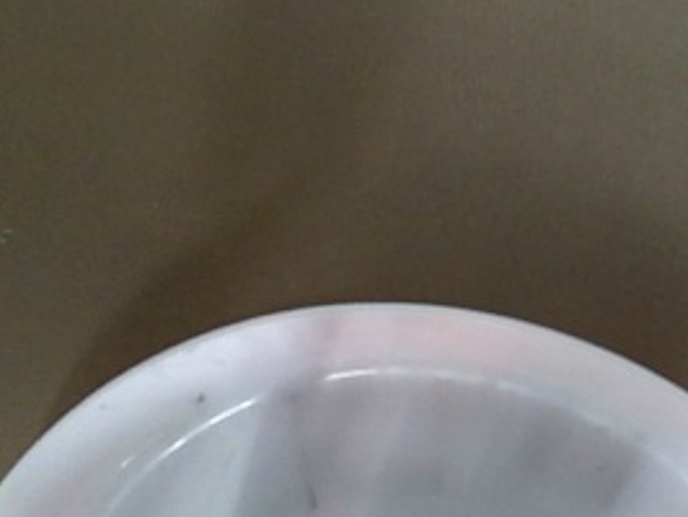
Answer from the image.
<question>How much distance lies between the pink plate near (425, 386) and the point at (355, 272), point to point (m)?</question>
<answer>0.025 metres</answer>
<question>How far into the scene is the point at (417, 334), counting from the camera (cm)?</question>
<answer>16.7 centimetres</answer>
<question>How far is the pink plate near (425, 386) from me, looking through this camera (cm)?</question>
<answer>17.4 centimetres</answer>
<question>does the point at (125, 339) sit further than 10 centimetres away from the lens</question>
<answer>yep</answer>
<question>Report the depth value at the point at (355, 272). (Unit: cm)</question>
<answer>18.5 centimetres</answer>
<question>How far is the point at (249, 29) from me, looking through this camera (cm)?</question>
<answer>19.1 centimetres</answer>
